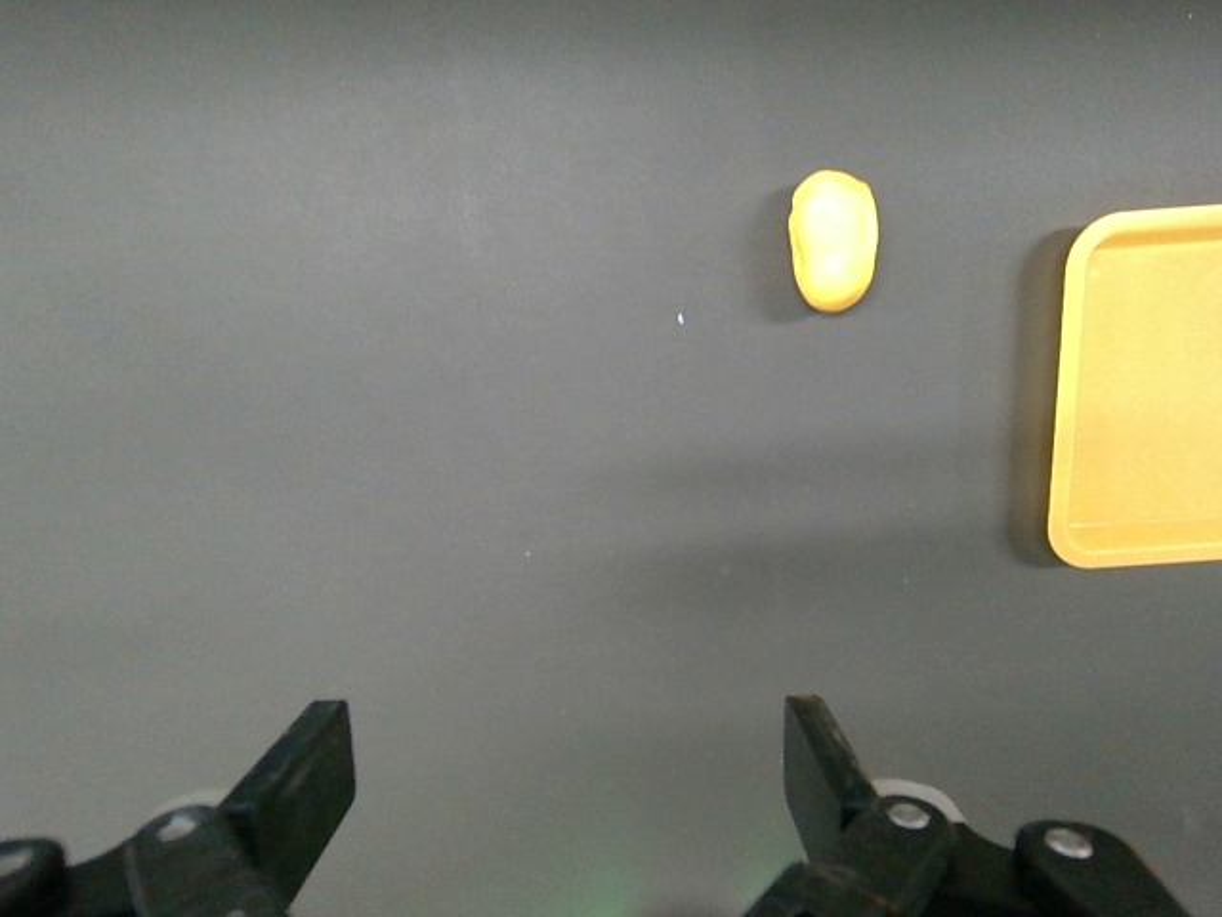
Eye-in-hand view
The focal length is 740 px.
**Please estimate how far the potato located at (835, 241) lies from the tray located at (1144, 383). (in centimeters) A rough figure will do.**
27 centimetres

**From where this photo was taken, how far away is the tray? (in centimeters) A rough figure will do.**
55 centimetres

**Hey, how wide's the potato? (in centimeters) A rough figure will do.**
6 centimetres

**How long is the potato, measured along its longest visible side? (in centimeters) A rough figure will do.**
9 centimetres

